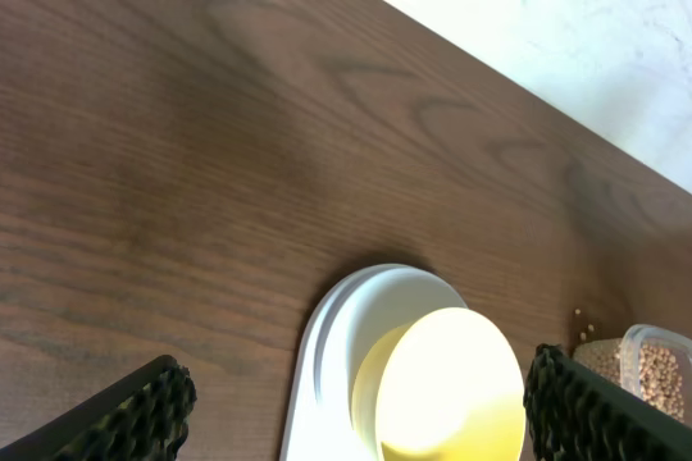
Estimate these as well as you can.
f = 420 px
From where the picture was taken, the bowl near 449,386 is about 280 mm away.
To line up with the bowl near 449,386, the gripper must shift right.
To line up on the bowl near 449,386, the camera view shows the gripper should go down.
